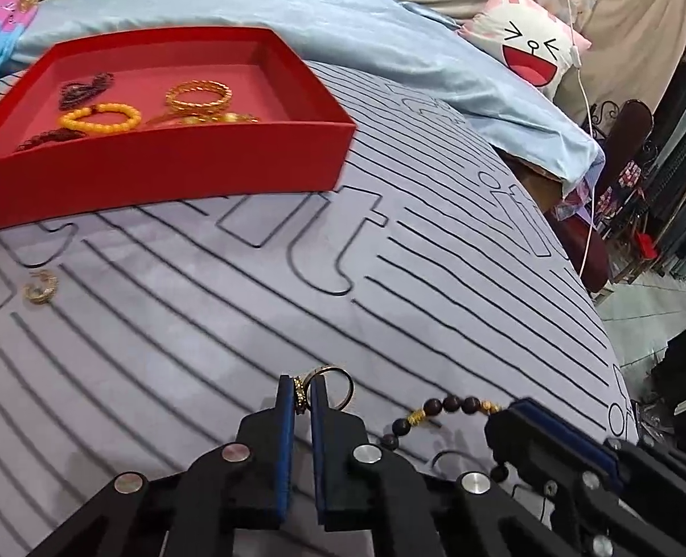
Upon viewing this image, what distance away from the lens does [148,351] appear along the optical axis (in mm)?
130

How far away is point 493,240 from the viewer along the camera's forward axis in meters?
0.248

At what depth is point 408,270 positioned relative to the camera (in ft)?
0.664

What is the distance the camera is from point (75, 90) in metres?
0.214

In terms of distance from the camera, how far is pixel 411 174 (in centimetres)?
26.8

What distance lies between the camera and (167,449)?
11.0cm

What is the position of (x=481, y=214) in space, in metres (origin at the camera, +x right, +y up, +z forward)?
(0.113, 0.052, 0.266)

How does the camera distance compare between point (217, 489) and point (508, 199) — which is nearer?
point (217, 489)

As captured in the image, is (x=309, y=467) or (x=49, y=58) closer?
(x=309, y=467)

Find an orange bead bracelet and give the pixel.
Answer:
(101, 116)

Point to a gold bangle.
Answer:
(199, 95)

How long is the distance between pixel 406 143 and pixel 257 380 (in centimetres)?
25.1

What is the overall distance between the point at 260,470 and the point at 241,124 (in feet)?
0.496

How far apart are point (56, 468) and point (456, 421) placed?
179 millimetres

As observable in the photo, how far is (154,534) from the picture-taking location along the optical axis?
0.053 metres

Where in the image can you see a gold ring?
(330,368)

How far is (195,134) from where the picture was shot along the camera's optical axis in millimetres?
150

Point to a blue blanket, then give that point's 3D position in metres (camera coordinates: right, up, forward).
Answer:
(358,33), at (0.037, 0.389, 0.457)

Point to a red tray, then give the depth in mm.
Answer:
(153,169), 156 mm

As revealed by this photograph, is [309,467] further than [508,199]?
No

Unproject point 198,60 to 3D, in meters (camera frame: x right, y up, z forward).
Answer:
(-0.147, 0.239, 0.301)

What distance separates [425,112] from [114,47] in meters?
0.354
